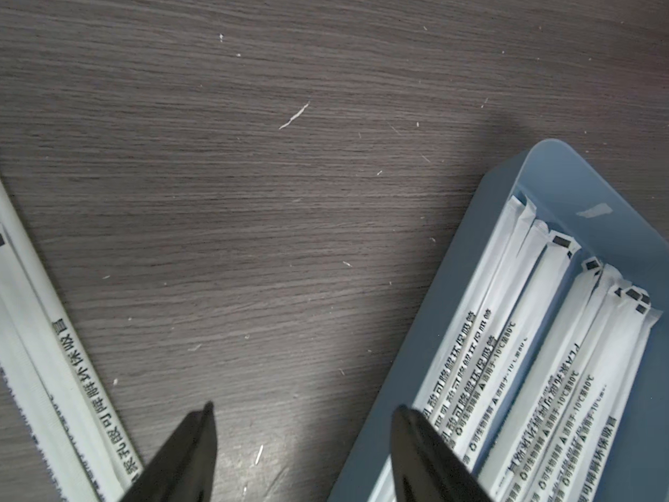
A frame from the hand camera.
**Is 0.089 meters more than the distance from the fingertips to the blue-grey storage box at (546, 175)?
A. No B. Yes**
A

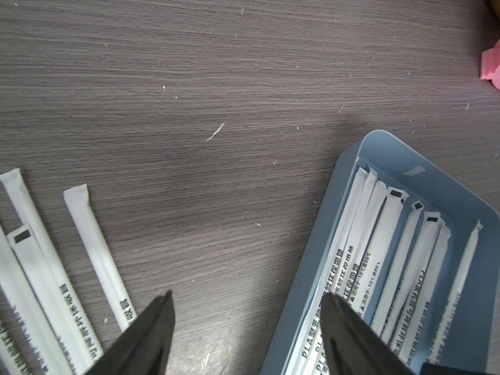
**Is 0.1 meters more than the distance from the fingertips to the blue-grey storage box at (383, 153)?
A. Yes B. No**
B

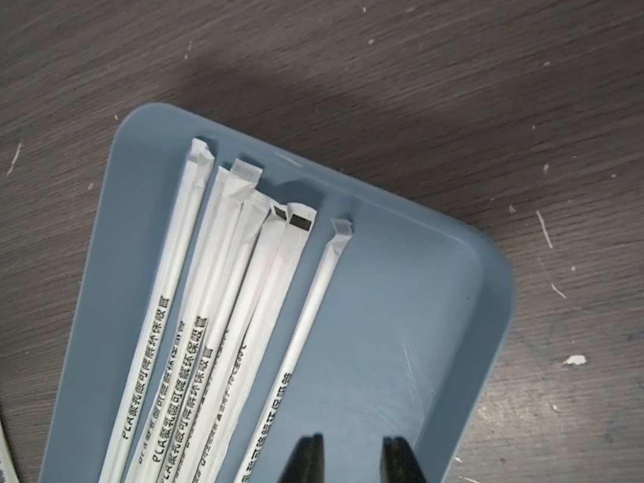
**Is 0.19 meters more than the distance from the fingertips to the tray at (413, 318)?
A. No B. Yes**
B

